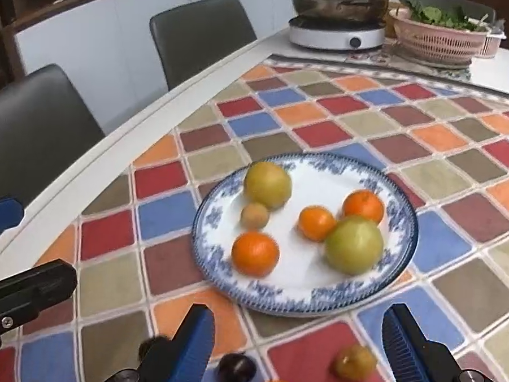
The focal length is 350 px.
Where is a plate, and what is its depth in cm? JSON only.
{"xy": [300, 287], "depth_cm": 28.1}
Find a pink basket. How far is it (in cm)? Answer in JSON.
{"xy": [433, 43], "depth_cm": 63.5}
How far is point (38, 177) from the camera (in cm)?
66.4
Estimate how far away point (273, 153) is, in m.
0.44
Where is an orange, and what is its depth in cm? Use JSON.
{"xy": [253, 252], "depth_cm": 28.1}
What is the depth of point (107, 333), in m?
0.26
